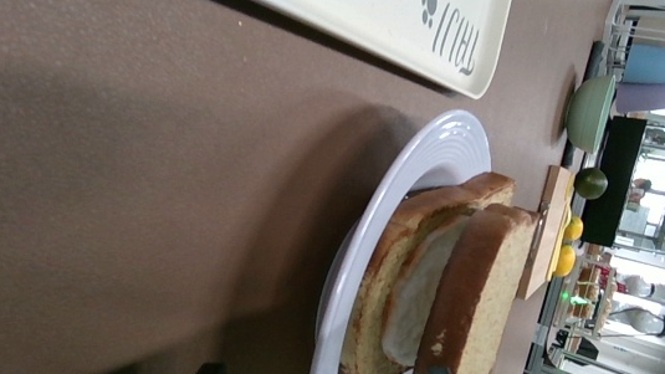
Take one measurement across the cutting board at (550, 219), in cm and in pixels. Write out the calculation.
Real size ≈ 23.8 cm
Opposite edges: (532, 293), (564, 168)
Size in pixels = √((564 − 532)² + (293 − 168)²) = 129 px
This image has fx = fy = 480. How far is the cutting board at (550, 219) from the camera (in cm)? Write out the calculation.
Depth = focal length × real size / size in pixels = 480 × 23.8 / 129 = 88.6 cm
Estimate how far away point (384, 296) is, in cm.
23.9
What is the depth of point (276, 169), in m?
0.18
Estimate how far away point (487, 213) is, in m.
0.22
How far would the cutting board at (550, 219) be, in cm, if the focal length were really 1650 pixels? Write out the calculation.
Depth = focal length × real size / size in pixels = 1650 × 23.8 / 129 = 304.4 cm
